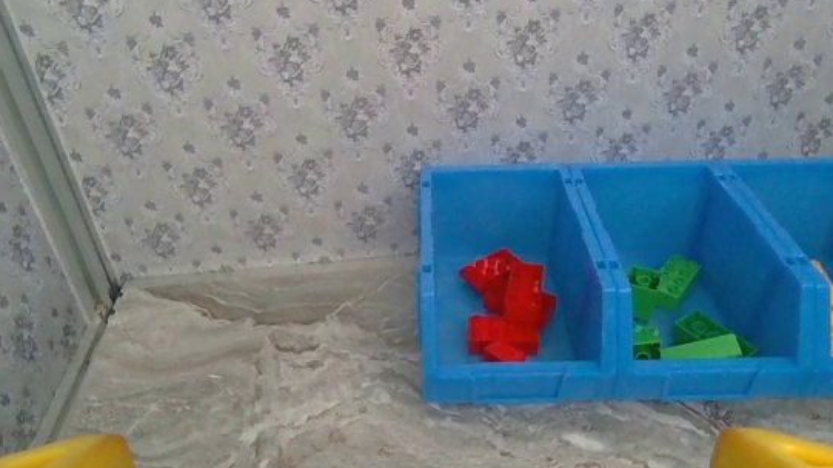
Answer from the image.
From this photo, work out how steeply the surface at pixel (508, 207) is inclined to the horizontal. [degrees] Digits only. 86
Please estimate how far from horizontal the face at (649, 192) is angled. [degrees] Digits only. 87
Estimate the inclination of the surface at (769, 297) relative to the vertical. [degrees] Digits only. 0
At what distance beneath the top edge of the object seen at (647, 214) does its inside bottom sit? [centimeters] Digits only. 10.9
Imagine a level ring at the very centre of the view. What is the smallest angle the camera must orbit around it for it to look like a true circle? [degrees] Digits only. 55
